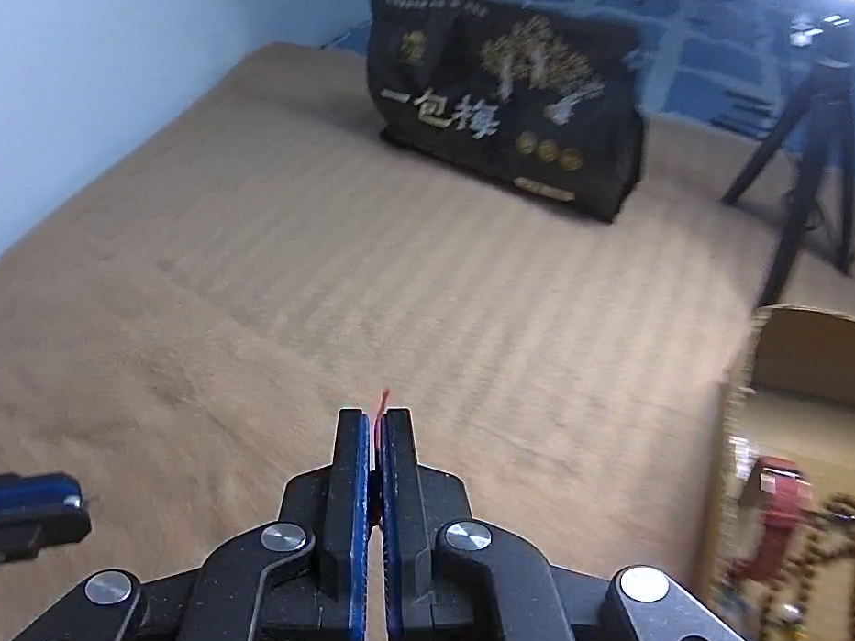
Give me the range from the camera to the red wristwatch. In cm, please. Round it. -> 18 centimetres
